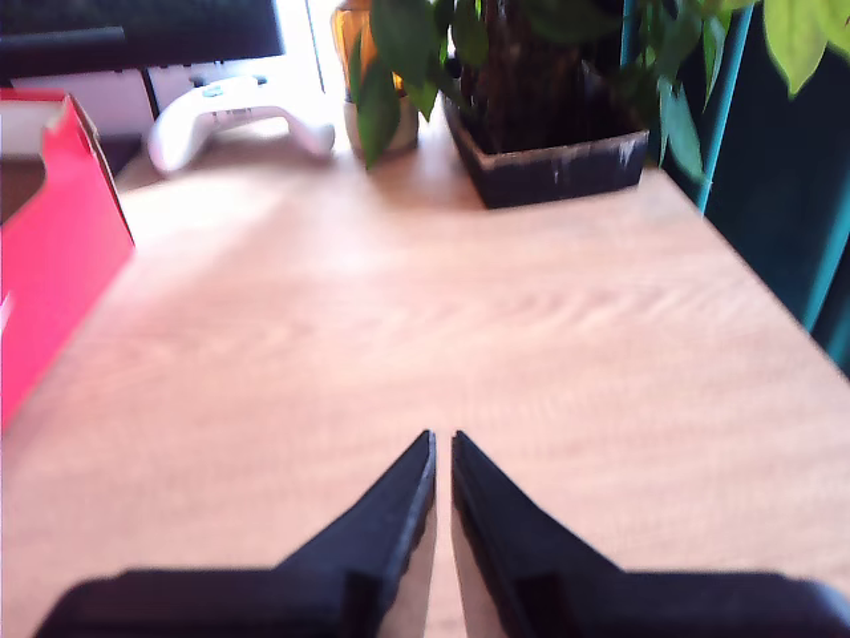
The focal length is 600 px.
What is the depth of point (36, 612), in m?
0.237
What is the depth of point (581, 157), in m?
0.410
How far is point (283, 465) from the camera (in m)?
0.282
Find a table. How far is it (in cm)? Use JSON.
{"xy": [531, 334], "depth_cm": 33.4}
